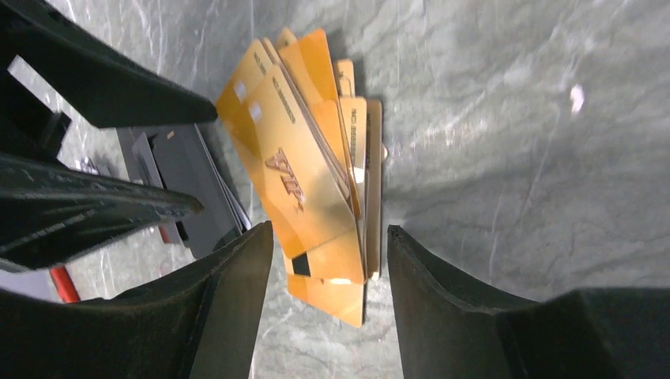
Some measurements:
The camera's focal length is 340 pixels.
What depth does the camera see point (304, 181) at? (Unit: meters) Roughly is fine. 0.17
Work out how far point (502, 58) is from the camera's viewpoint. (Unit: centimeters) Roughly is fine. 12
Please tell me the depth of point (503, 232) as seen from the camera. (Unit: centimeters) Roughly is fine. 13
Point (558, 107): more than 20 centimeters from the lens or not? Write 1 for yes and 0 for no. 0
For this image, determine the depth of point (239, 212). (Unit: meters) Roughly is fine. 0.23
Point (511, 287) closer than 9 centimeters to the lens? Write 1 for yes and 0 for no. 0
